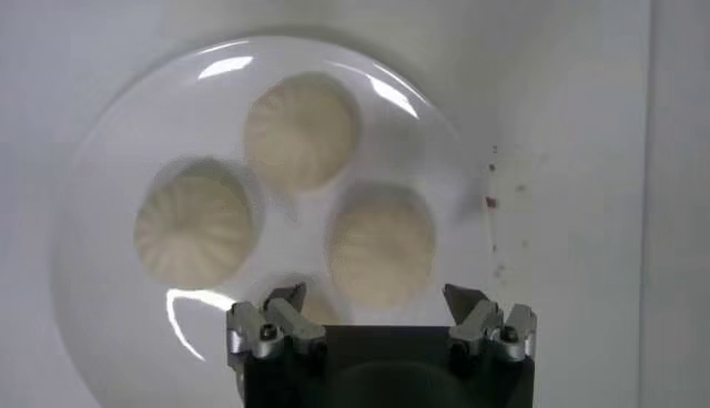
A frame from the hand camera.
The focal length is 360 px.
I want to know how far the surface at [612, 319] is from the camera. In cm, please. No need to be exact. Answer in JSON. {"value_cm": 31}
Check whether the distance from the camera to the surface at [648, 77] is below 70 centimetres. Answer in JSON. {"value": true}
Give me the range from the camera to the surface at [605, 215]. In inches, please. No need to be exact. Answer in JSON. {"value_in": 12}
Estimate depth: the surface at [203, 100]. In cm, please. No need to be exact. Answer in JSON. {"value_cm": 26}
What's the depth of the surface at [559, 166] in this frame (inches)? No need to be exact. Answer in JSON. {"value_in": 12}
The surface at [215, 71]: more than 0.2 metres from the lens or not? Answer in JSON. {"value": true}
